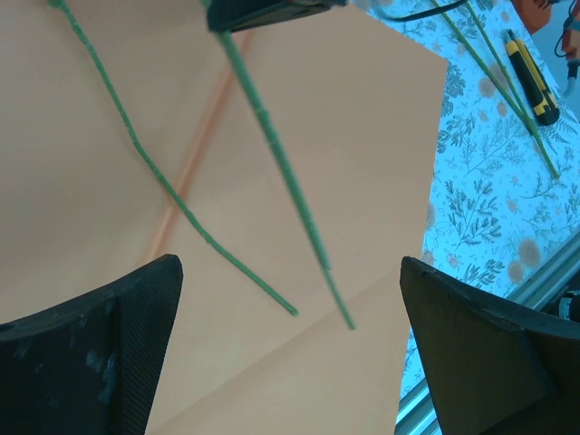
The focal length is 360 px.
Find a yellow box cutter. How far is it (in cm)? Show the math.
Position in the image: (538, 94)
Opposite edges: (508, 29), (552, 123)
Apparent span = √((552 - 508)² + (123 - 29)²) = 104 px
Actual span ≈ 16.6 cm
Depth = focal length × actual span / apparent span = 360 × 16.6 / 104 = 57.5 cm
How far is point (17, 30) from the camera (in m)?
0.309
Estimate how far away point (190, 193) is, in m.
0.333
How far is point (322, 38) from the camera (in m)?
0.425
